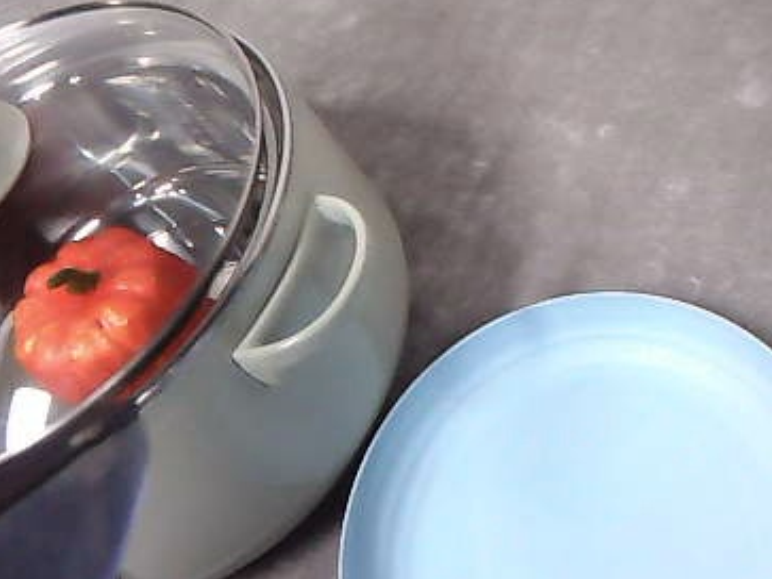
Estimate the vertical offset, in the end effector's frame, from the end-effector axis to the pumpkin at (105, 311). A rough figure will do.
down: 10 cm

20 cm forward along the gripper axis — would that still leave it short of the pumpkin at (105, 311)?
yes

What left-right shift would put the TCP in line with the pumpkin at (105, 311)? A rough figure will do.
left: 15 cm

